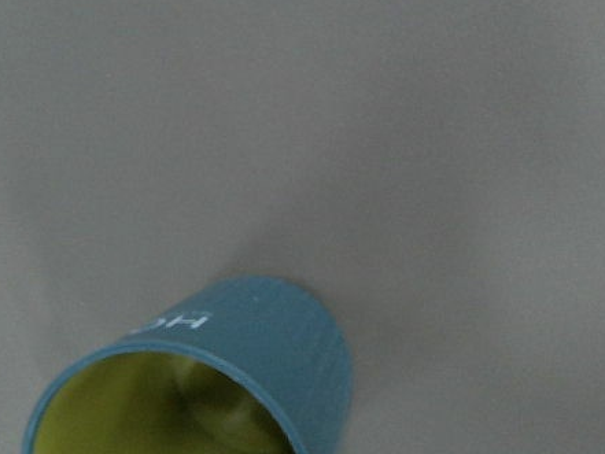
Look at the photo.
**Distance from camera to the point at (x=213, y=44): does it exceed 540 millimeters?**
nope

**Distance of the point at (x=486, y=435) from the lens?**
246 millimeters

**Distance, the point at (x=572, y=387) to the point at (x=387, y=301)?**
72 millimeters

